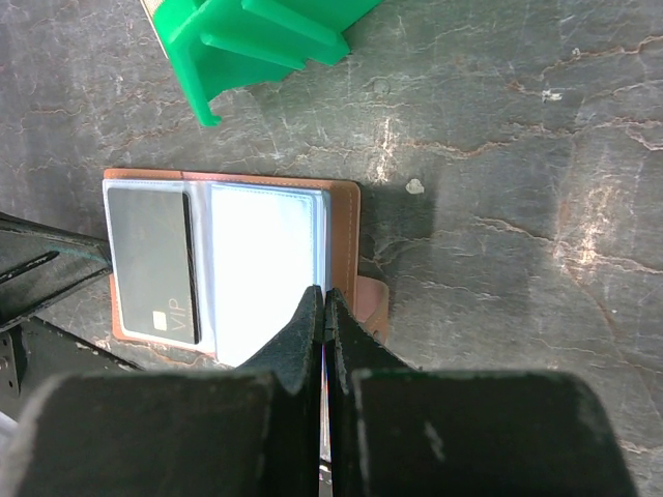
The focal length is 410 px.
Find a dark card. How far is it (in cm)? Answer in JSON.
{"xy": [150, 222], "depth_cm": 21.8}
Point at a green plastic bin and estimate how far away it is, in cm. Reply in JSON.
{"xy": [222, 44], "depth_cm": 10.7}
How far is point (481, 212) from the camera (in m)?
0.153
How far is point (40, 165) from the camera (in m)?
0.273
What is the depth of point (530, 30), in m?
0.134
